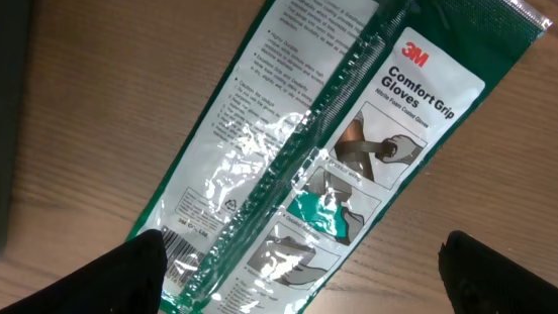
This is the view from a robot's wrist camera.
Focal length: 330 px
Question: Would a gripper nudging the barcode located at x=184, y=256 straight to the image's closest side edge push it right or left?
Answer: Left

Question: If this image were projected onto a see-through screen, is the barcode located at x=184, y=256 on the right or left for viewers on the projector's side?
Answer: Left

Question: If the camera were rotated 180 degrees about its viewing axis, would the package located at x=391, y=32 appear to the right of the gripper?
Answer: No

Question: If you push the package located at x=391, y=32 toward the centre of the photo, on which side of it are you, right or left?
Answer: Right

